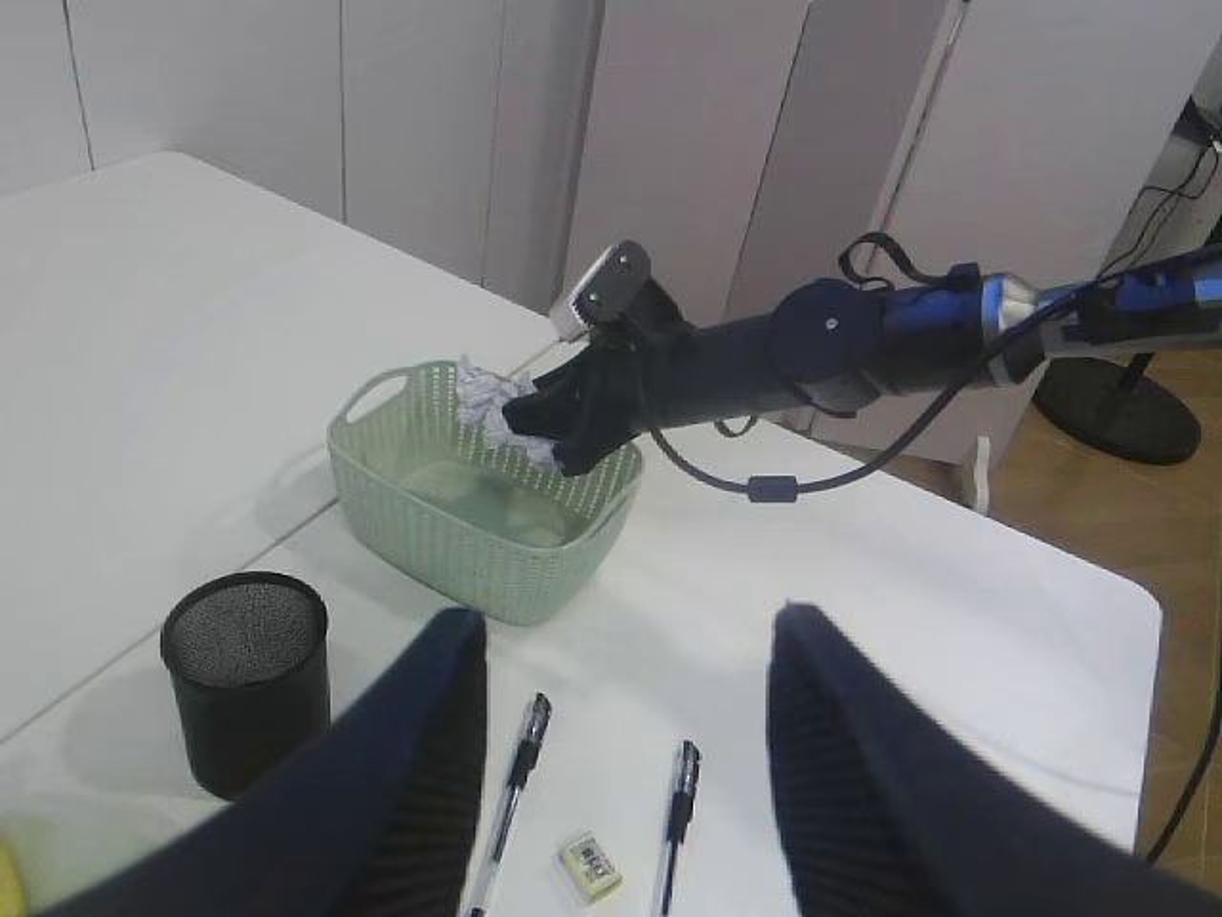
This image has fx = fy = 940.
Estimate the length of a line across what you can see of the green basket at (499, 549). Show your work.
Physical size ~ 21.4 cm
Opposite edges: (331, 426), (606, 551)
Size in pixels = sqrt((606 - 331)**2 + (551 - 426)**2) = 302 px
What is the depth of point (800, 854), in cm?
10.6
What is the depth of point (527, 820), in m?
0.55
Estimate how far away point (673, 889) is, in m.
0.53
